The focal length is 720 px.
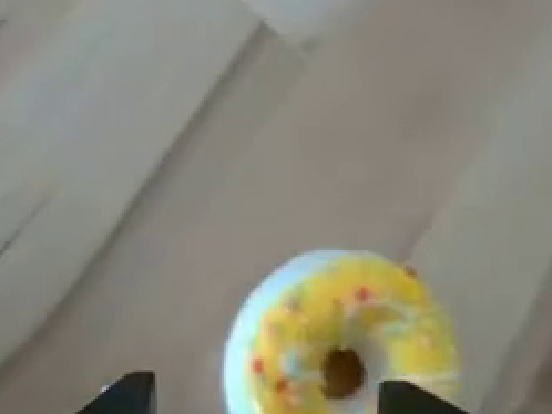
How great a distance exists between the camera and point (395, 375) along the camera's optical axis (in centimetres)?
13.3

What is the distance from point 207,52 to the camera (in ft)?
0.466

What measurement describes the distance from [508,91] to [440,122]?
0.066ft

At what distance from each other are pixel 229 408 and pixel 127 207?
0.042m

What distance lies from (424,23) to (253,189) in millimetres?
55

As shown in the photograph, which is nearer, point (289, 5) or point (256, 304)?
point (256, 304)

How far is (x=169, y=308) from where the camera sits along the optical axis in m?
0.132

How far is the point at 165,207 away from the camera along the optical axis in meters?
0.135

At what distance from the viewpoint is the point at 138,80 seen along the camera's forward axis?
136 millimetres

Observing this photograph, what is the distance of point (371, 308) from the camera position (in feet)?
0.430

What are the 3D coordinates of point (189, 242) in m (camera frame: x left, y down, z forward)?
(0.017, 0.007, 0.136)

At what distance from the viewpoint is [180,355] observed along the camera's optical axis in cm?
13.2

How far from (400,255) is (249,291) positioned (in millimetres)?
35

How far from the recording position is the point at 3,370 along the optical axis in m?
0.119

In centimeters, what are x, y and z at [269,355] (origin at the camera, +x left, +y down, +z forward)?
(0.1, 2.6, 12.4)

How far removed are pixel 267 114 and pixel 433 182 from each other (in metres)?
0.040

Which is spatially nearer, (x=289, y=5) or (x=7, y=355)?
(x=7, y=355)

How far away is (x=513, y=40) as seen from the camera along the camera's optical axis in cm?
17.1

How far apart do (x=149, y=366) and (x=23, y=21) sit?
0.067 m

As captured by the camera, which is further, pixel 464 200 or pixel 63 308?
pixel 464 200

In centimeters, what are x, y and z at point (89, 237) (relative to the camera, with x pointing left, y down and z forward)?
(3.4, 0.6, 12.8)
